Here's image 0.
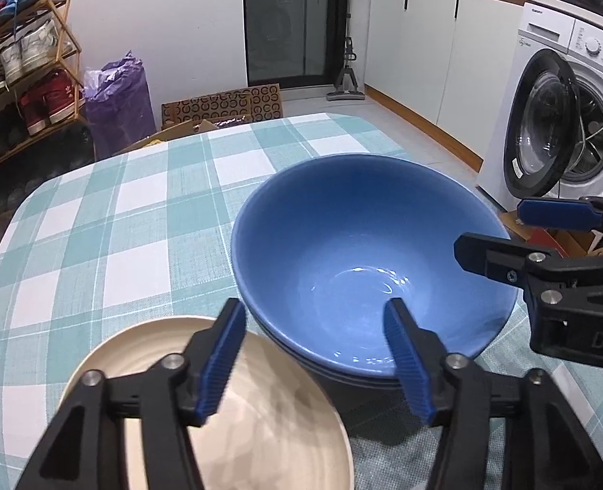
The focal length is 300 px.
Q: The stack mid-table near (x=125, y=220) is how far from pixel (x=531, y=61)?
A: 44.3 in.
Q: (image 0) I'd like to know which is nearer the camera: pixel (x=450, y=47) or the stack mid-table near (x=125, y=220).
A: The stack mid-table near (x=125, y=220).
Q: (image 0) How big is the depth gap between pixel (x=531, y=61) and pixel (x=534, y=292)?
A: 19.8 in.
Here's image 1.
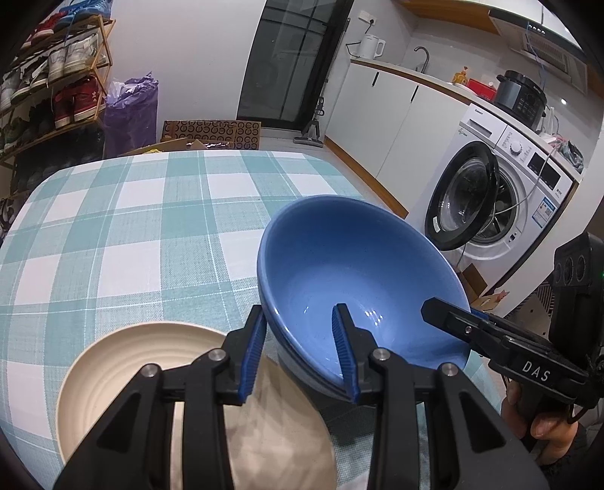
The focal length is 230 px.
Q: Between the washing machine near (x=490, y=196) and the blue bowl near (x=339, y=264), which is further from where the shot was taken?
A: The washing machine.
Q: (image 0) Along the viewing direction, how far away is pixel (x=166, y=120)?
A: 38.8 in.
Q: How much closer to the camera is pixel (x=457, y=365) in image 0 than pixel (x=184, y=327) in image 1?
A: 2.9 in.
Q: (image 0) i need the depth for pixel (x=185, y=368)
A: 3.0 in.
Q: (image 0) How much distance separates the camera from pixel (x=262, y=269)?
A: 6.8 in.
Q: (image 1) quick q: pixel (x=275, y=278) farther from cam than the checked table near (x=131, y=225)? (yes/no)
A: No.
